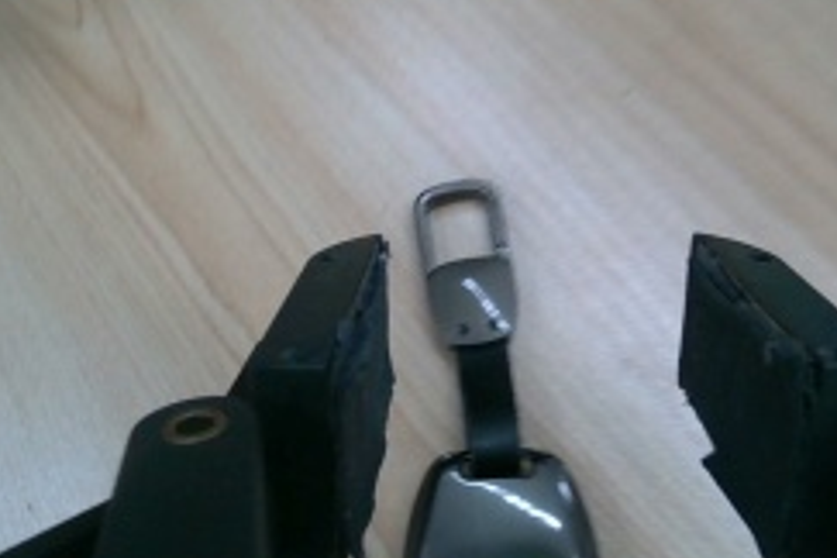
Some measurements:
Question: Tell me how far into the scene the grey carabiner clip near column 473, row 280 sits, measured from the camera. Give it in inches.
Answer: 6.8

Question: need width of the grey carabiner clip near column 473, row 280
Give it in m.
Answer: 0.019

